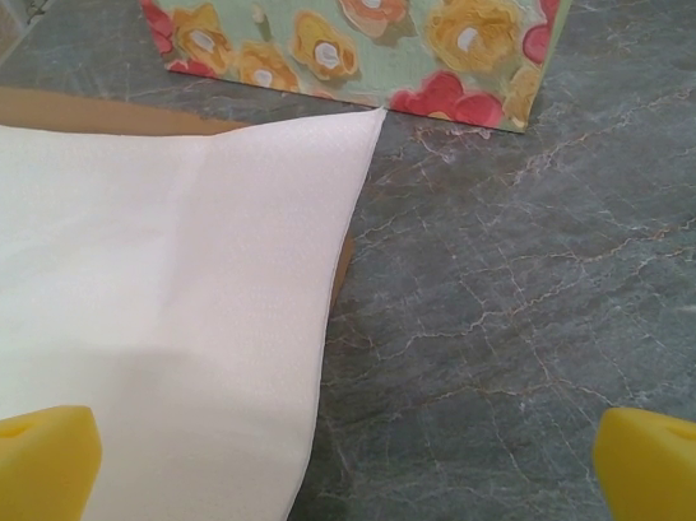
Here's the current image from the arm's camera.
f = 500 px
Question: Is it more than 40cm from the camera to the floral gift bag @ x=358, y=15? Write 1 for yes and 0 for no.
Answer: 0

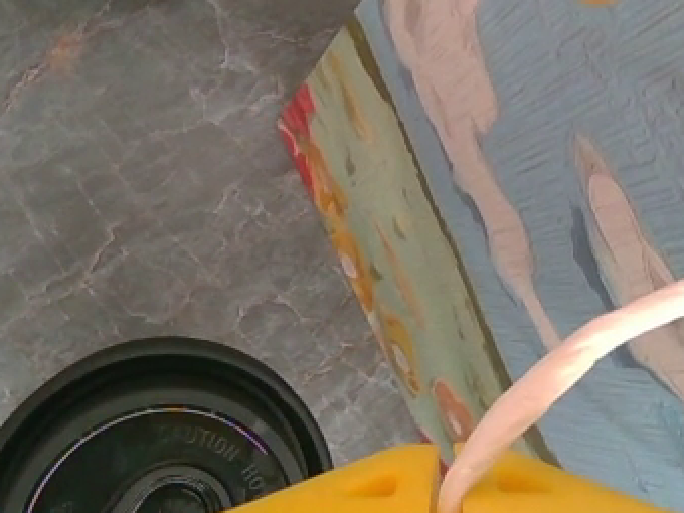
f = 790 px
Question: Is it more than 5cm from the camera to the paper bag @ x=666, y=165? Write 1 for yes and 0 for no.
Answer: 1

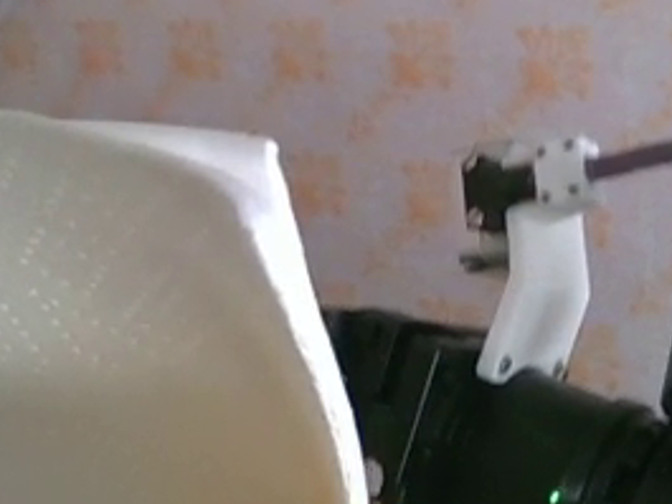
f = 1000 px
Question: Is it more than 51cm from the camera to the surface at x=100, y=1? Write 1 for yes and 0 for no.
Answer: 1

